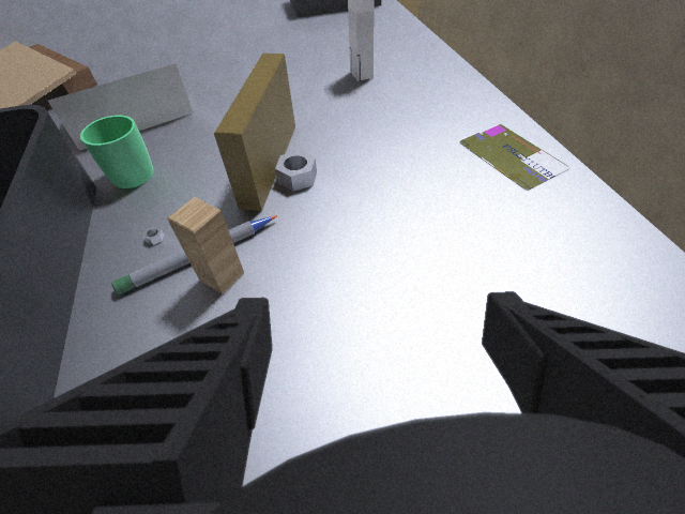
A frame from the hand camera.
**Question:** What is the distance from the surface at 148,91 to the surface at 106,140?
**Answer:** about 77 mm

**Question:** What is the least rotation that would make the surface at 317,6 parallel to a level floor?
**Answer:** about 90°

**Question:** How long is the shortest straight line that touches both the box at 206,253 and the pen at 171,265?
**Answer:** about 8 mm

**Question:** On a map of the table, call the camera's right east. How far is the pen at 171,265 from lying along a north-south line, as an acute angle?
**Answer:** about 61°

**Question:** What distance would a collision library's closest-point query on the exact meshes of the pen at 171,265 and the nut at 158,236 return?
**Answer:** about 27 mm

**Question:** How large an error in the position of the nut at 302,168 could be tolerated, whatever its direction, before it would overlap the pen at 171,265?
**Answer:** about 36 mm

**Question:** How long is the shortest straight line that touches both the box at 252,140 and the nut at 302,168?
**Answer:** about 4 mm

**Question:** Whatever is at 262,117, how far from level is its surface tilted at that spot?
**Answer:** about 90°

